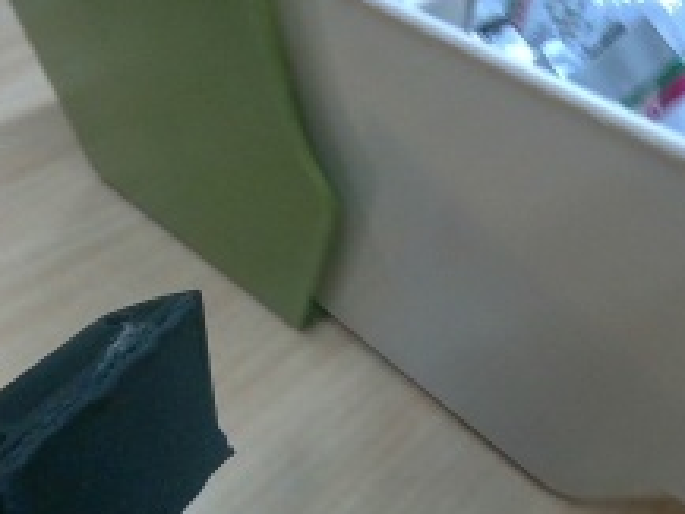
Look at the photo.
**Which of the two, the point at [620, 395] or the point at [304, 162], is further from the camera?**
The point at [304, 162], I'd say.

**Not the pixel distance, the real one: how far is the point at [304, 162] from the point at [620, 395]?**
I get 8.1 centimetres.

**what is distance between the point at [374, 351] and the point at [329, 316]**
It comes to 2.0 centimetres.

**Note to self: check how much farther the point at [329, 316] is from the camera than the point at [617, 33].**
Roughly 4.3 centimetres.

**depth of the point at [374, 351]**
About 20.6 centimetres.

